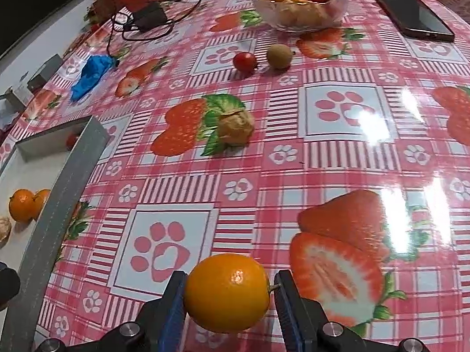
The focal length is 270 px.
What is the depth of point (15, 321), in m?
0.16
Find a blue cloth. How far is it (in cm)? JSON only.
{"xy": [97, 66], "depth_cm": 37.9}
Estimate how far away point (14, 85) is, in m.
1.31
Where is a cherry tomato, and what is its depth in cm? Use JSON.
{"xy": [244, 60], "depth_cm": 24.1}
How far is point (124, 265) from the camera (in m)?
0.18
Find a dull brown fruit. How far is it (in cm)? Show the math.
Location: (234, 128)
Opposite edges: (217, 127), (253, 127)
Size in pixels = 253 - 217 = 36 px
Physical size: about 2.7 cm
Depth = focal length * physical size / size in pixels = 270 * 2.7 / 36 = 20.2 cm
